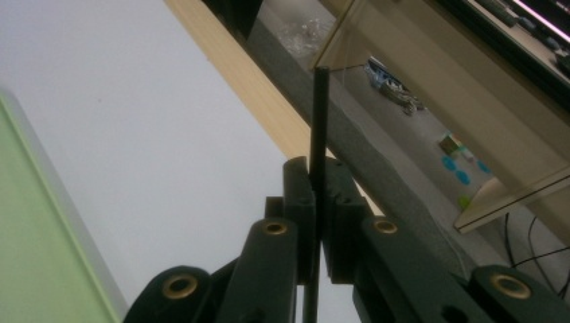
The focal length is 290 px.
Question: Give me the direct distance from pixel [424, 74] to the thin black chopstick at [320, 121].
Answer: 1.54 meters.

Question: Do you think pixel [347, 84] or the thin black chopstick at [320, 121] is closer to the camera?
Answer: The thin black chopstick at [320, 121].

Question: Measure the straight-line distance from pixel [321, 100] to pixel [160, 104].
Answer: 0.31 meters.

Question: Quick one: depth of pixel [460, 140]?
Answer: 1.39 meters.

Question: Pixel [321, 100] nearer to the lens than pixel [395, 143]? Return a boolean.
Answer: True

Question: Depth to pixel [422, 199], please.
Answer: 1.51 meters.

